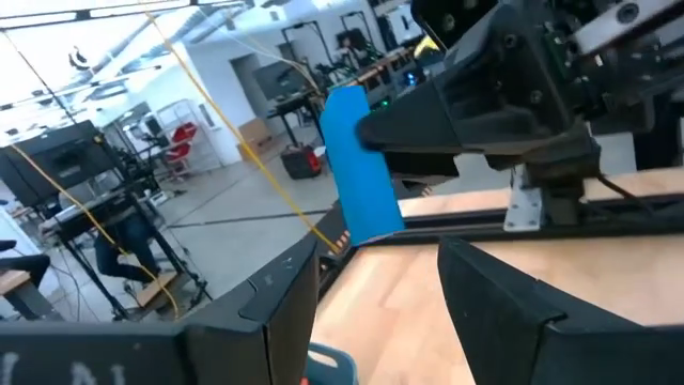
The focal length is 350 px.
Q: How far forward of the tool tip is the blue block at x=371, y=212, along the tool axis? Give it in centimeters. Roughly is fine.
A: 3 cm.
